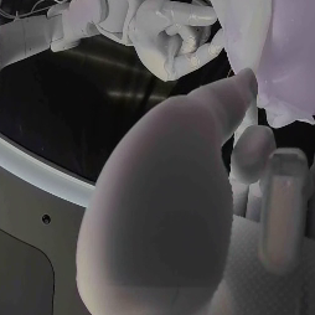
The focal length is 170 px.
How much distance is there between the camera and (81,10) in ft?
0.900

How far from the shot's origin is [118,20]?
10.09 inches

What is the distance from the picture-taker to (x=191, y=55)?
8.92 inches

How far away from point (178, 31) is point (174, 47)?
0.021 meters

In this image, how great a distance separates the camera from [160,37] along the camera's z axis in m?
0.230

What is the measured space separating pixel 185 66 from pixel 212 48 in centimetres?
4.7

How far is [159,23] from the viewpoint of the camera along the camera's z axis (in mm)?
205

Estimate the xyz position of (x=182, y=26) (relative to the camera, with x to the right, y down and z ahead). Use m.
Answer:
(0.027, -0.144, 0.205)

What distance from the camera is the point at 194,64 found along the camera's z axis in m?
0.232

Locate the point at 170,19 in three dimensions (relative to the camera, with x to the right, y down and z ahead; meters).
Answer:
(0.009, -0.142, 0.192)

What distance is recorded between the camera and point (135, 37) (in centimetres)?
24.4

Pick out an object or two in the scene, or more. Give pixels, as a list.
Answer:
- balloon (314, 0)

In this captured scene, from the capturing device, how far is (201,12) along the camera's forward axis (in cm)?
17.2
